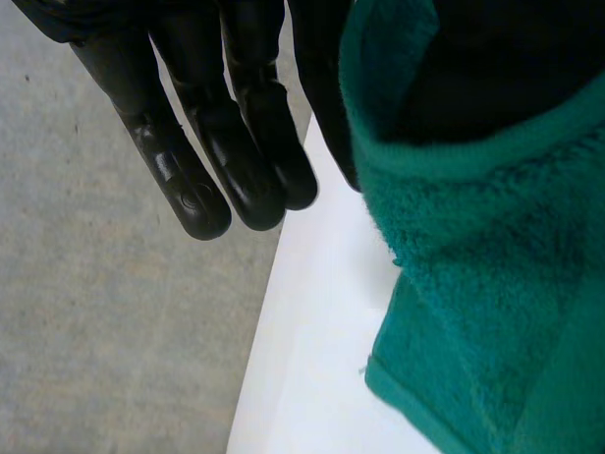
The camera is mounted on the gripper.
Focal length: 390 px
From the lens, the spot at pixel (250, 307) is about 19.8 inches away.
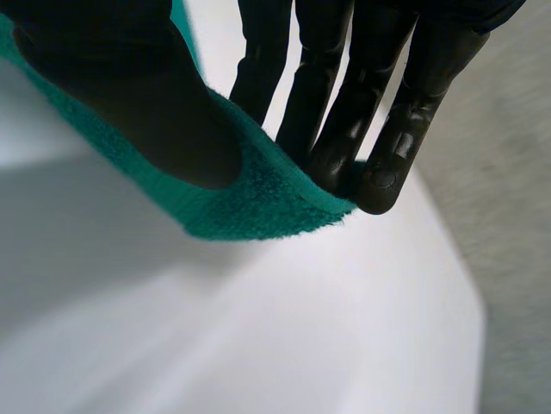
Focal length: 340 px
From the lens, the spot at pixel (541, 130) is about 19.8 inches away.
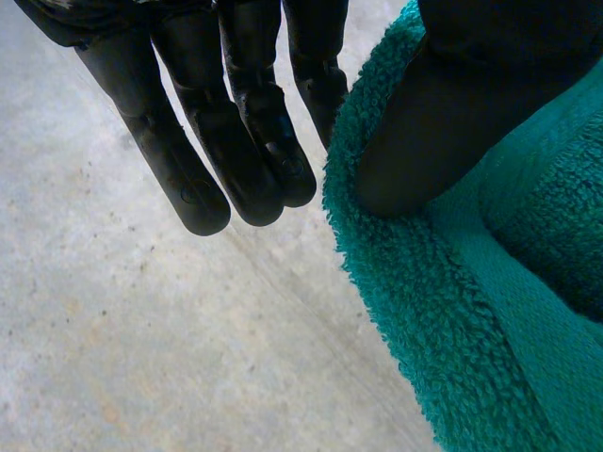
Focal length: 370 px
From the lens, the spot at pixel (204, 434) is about 23.6 inches away.
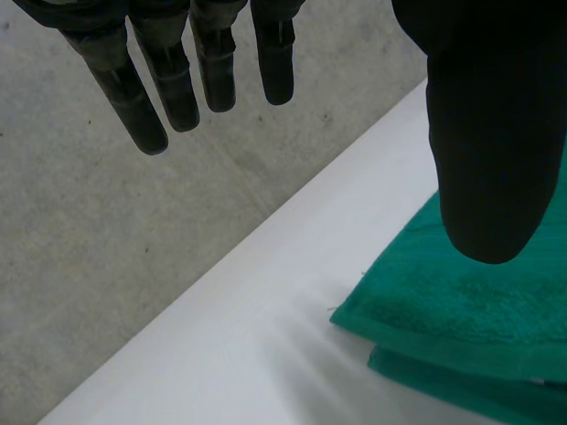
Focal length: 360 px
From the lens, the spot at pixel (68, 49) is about 21.9 inches away.
